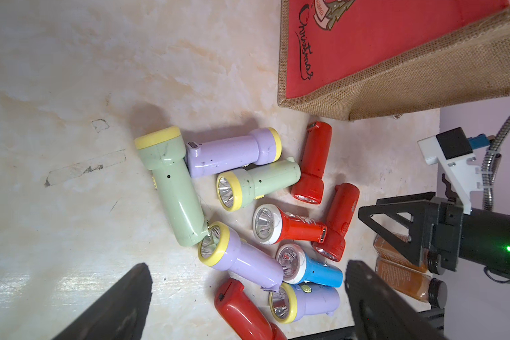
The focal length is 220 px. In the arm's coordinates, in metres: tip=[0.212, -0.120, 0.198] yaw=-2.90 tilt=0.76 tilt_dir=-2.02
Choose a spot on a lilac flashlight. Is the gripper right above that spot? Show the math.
Lilac flashlight: at (218, 156)
Where the gripper would land: (160, 213)
Error right in the picture ~ 0.054 m
Error up in the picture ~ 0.060 m
Picture right, in the arm's axes = (cos(yaw), sin(yaw)) = (cos(-2.90), sin(-2.90)) = (-0.971, -0.239)
Picture up, in the arm's axes = (-sin(yaw), cos(yaw)) = (0.239, -0.971)
Move = error right * picture right + error up * picture up = 0.054 * (-0.971, -0.239) + 0.060 * (0.239, -0.971) = (-0.038, -0.071) m
Goal = tip + move = (0.212, -0.120) + (-0.038, -0.071) = (0.174, -0.191) m
Distance to move = sqrt((-0.038)**2 + (-0.071)**2) = 0.081 m
Lined up (within 0.02 m)? 0.081 >= 0.02, so no
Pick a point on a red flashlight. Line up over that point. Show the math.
Red flashlight: at (262, 336)
Where the gripper would land: (160, 213)
Error right in the picture ~ 0.117 m
Error up in the picture ~ -0.146 m
Picture right, in the arm's axes = (cos(yaw), sin(yaw)) = (cos(-2.90), sin(-2.90)) = (-0.971, -0.239)
Picture up, in the arm's axes = (-sin(yaw), cos(yaw)) = (0.239, -0.971)
Move = error right * picture right + error up * picture up = 0.117 * (-0.971, -0.239) + (-0.146) * (0.239, -0.971) = (-0.149, 0.114) m
Goal = tip + move = (0.212, -0.120) + (-0.149, 0.114) = (0.063, -0.006) m
Distance to move = sqrt((-0.149)**2 + 0.114**2) = 0.188 m
Already lined up (within 0.02 m)? 0.188 >= 0.02, so no
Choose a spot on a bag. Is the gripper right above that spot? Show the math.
Bag: at (432, 42)
Where the gripper would land: (160, 213)
Error right in the picture ~ 0.180 m
Error up in the picture ~ 0.144 m
Picture right, in the arm's axes = (cos(yaw), sin(yaw)) = (cos(-2.90), sin(-2.90)) = (-0.971, -0.239)
Picture up, in the arm's axes = (-sin(yaw), cos(yaw)) = (0.239, -0.971)
Move = error right * picture right + error up * picture up = 0.180 * (-0.971, -0.239) + 0.144 * (0.239, -0.971) = (-0.140, -0.183) m
Goal = tip + move = (0.212, -0.120) + (-0.140, -0.183) = (0.072, -0.303) m
Distance to move = sqrt((-0.140)**2 + (-0.183)**2) = 0.230 m
Lined up (within 0.02 m)? 0.230 >= 0.02, so no
